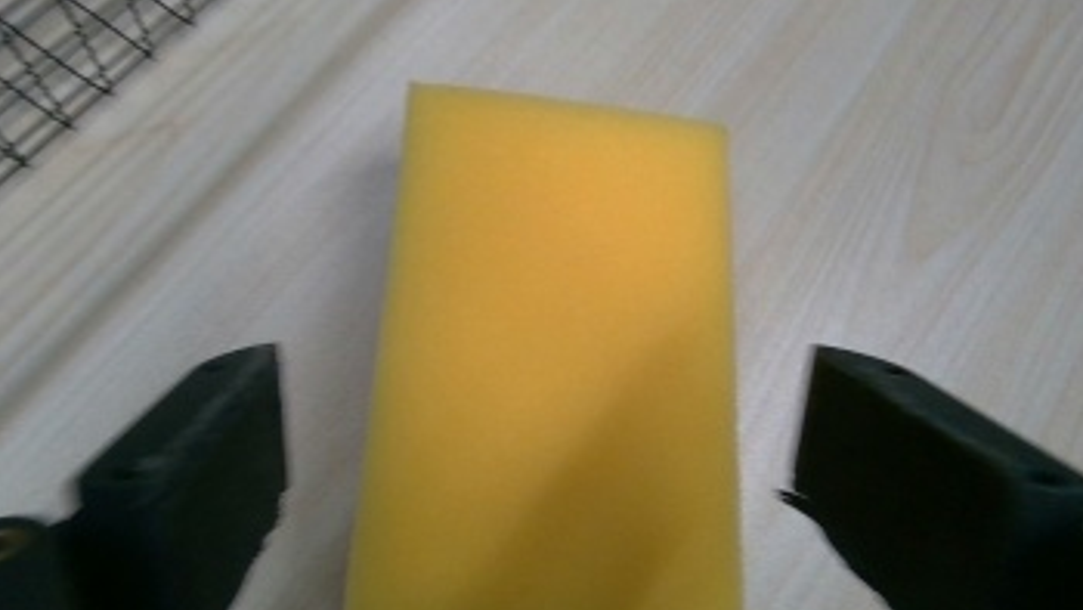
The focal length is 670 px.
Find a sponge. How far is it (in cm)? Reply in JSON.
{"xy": [546, 373], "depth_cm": 12.0}
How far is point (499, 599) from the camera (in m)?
0.108
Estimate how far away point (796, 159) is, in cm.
18.4
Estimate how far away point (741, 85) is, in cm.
18.8
